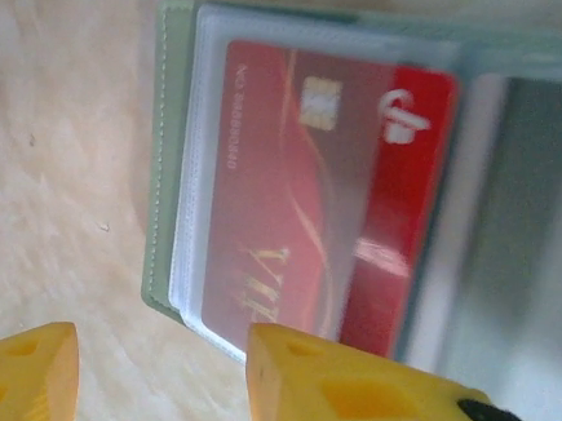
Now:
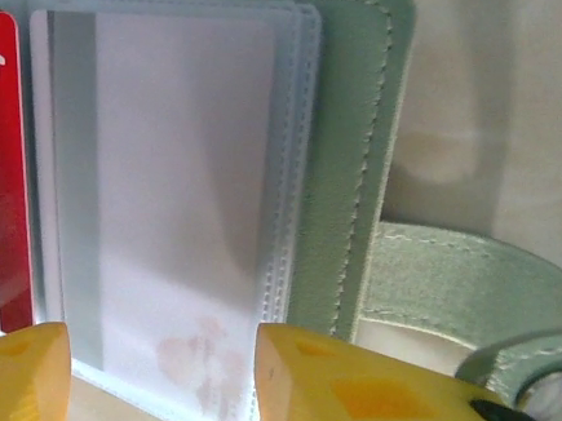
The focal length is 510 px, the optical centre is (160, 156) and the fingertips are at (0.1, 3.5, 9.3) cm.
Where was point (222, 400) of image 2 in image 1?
out of view
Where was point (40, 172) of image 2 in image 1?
[439, 251]
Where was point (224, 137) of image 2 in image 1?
out of view
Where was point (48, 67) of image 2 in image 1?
[488, 139]
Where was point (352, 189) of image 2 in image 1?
out of view
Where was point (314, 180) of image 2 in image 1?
out of view
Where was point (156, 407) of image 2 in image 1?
out of view
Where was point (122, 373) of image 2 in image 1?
out of view
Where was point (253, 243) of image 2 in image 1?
out of view
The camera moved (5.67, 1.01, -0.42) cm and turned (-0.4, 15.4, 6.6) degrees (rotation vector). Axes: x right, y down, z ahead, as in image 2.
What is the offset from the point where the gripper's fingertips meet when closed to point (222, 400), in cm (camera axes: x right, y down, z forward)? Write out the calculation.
Match in image 1: out of view, so can't triangulate
Depth ≈ 11.0 cm
Right of the camera = (x - centre x) * depth / focal length = (222 - 160) * 11.0 / 510 = 1.3 cm
Down from the camera = (y - centre y) * depth / focal length = (400 - 156) * 11.0 / 510 = 5.3 cm
From the fingertips = (right, down, depth) - fingertips = (1.3, 5.3, 11.0) - (0.1, 3.5, 9.3) = (1.2, 1.8, 1.7) cm
Between the fingers? no
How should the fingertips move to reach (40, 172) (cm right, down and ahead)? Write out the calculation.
Match in image 1: (439, 251)
Lens distortion: small
With the camera's turn undone = (439, 251) rotated by (0.4, -15.4, -6.6) degrees = (288, 216)
Disparity in x = 288 - 40 = 248 px
Pixels from centre = 288 - 160 = 128 px
Depth = (focal length * move right - pixels from centre * move ahead) / disparity = (510 * 5.67 - 128 * (-0.42)) / 248 = (2891.7 - (-53.76)) / 248 = 2945.46 / 248 = 11.9 cm
Right of the camera = (x - centre x) * depth / focal length = (40 - 160) * 11.9 / 510 = -2.8 cm
Down from the camera = (y - centre y) * depth / focal length = (172 - 156) * 11.9 / 510 = 0.4 cm
From the fingertips = (right, down, depth) - fingertips = (-2.8, 0.4, 11.9) - (0.1, 3.5, 9.3) = (-2.9, -3.1, 2.6) cm
Between the fingers? no
